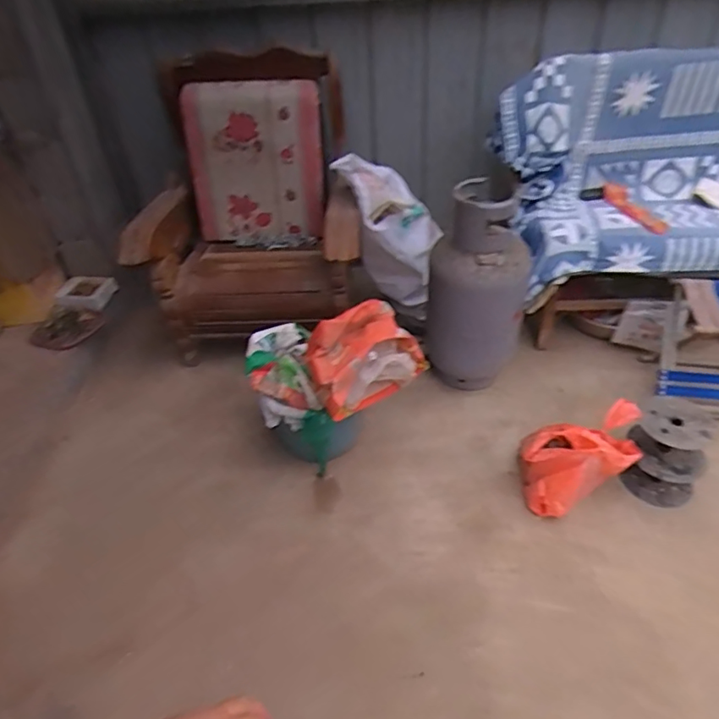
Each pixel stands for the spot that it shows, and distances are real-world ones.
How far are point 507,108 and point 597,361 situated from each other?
0.97 m

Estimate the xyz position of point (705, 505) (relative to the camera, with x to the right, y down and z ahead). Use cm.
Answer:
(98.0, 41.4, 152.8)

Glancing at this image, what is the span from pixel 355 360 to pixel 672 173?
1477 mm

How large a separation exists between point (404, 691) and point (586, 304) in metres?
1.44

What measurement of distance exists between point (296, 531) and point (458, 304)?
83.0 cm

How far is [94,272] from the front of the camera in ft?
6.46

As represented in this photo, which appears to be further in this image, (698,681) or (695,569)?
(695,569)

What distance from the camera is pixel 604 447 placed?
143.1 centimetres

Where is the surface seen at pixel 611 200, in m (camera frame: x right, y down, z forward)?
(0.888, -0.563, 1.902)

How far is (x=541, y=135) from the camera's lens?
73.42 inches

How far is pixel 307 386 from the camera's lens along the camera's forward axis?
1.46 m

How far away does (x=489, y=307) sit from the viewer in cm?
164.9

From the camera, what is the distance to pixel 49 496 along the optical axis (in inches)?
60.14

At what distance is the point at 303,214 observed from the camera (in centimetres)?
211.8

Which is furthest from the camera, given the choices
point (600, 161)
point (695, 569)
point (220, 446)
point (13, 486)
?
point (600, 161)

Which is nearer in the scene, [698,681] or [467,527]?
[698,681]

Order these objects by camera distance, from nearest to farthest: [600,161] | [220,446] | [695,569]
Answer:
1. [695,569]
2. [220,446]
3. [600,161]

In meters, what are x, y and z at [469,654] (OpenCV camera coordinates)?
(0.257, 0.687, 1.257)

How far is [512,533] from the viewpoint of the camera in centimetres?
149.2

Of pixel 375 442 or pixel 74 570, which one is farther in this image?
pixel 375 442

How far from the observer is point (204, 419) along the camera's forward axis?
1.92m

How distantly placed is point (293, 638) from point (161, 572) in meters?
0.40

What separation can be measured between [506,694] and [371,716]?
0.986ft
